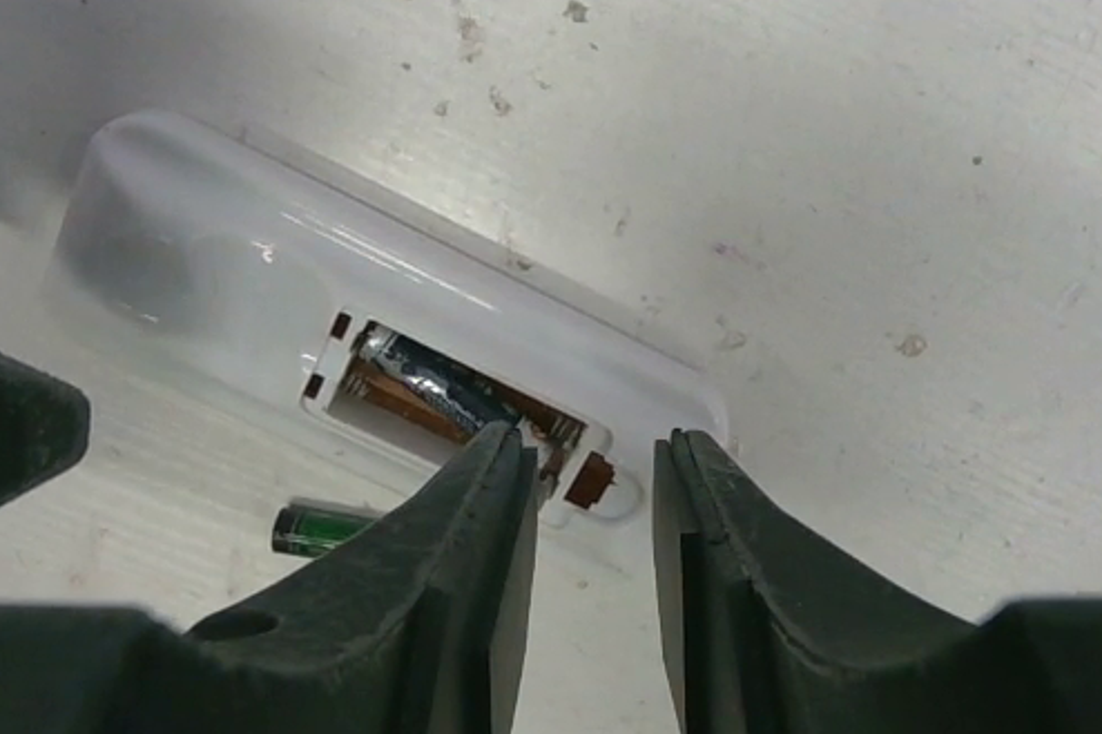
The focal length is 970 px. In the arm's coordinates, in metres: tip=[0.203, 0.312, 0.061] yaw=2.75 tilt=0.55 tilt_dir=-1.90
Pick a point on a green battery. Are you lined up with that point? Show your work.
Green battery: pixel (306, 514)
Where the gripper would land: (601, 362)
Gap right in the image ≈ -0.065 m
Gap up in the image ≈ -0.042 m
Image right, in the arm's axes = (cos(yaw), sin(yaw)) = (cos(2.75), sin(2.75)) = (-0.924, 0.382)
Image up, in the arm's axes = (-sin(yaw), cos(yaw)) = (-0.382, -0.924)
Move = gap right * image right + gap up * image up = -0.065 * (-0.924, 0.382) + (-0.042) * (-0.382, -0.924) = (0.076, 0.014) m
Target = tip + move = (0.203, 0.312) + (0.076, 0.014) = (0.279, 0.326) m
Length of the move = sqrt(0.076^2 + 0.014^2) = 0.077 m
Lined up (within 0.02 m)? 0.077 >= 0.02, so no
